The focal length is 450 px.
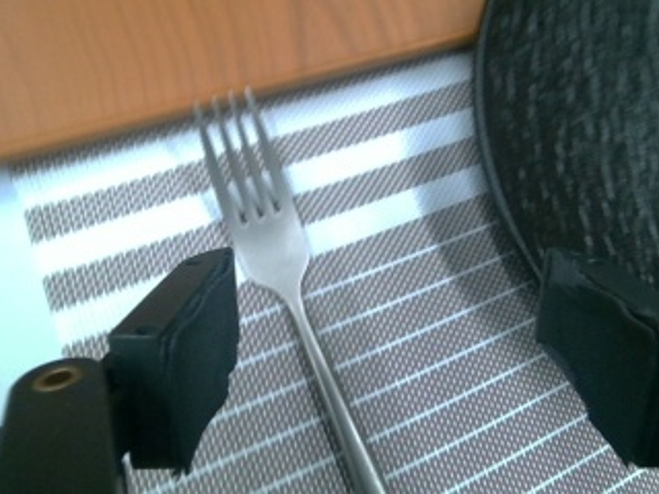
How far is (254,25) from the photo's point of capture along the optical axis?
0.167 m

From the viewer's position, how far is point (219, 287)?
0.086 metres

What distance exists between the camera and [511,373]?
0.157 m

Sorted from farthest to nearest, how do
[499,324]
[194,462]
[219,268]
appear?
[499,324] → [194,462] → [219,268]

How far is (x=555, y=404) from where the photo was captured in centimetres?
15.7

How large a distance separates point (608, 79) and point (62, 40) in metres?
0.201

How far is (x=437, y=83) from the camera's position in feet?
0.576

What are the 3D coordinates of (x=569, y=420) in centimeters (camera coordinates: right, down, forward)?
(8.6, 6.3, 15.7)

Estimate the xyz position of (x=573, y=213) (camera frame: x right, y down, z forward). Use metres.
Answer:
(0.086, -0.012, 0.155)

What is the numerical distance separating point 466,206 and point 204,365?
0.394 feet

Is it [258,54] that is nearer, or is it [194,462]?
[194,462]

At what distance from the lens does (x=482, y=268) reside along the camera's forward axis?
6.43 inches

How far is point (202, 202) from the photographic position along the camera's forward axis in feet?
0.504

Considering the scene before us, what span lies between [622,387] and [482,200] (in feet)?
0.345

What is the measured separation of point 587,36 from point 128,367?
7.57 inches

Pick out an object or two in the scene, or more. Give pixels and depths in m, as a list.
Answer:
- plate (653,145): 0.171 m

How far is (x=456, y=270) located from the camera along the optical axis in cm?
16.2

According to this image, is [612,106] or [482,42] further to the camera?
[612,106]
